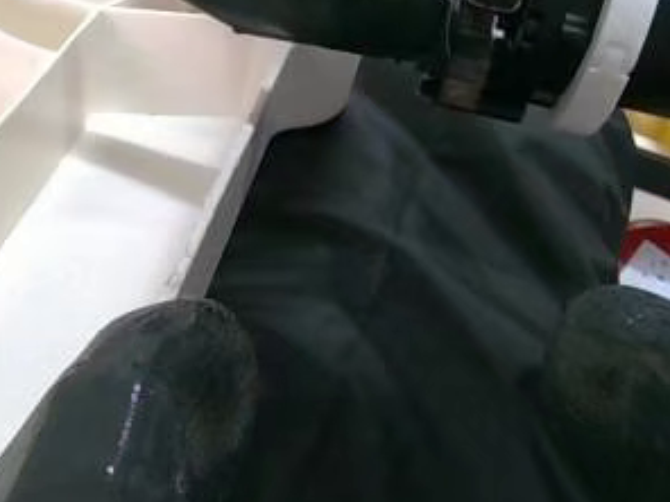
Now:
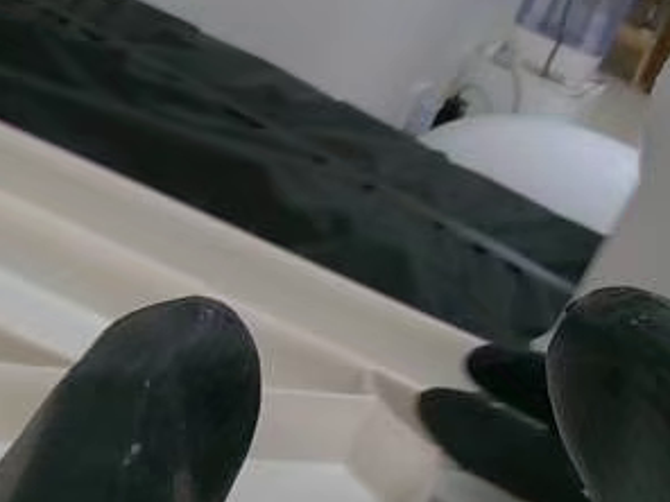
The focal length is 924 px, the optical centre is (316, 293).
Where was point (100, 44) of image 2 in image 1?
out of view
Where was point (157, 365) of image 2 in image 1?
on the gripper
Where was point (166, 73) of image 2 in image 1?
out of view
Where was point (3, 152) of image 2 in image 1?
out of view
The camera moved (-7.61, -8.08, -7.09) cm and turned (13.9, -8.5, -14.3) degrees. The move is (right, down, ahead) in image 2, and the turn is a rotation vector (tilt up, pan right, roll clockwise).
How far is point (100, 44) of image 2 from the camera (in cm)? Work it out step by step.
Match in image 1: out of view, so can't triangulate
Estimated depth ≈ 59.8 cm
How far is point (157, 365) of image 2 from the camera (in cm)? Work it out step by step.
Match in image 1: it moves with the camera, so can't triangulate
Estimated depth ≈ 8.0 cm
